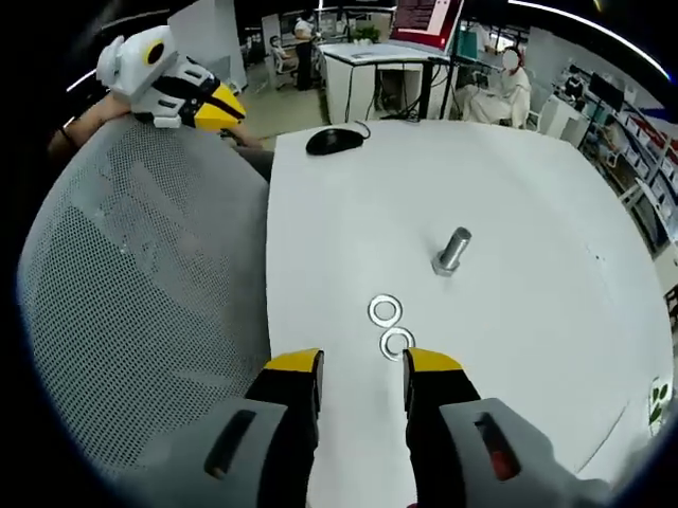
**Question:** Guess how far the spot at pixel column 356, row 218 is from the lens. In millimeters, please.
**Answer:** roughly 305 mm

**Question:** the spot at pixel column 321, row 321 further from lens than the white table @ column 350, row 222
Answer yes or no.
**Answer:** no

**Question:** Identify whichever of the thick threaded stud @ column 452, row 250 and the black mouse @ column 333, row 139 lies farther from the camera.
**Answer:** the black mouse

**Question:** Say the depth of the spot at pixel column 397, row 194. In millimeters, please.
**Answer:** roughly 331 mm

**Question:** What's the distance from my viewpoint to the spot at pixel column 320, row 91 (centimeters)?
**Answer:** roughly 292.0 cm

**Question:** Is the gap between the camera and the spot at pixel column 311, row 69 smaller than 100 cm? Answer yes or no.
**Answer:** no

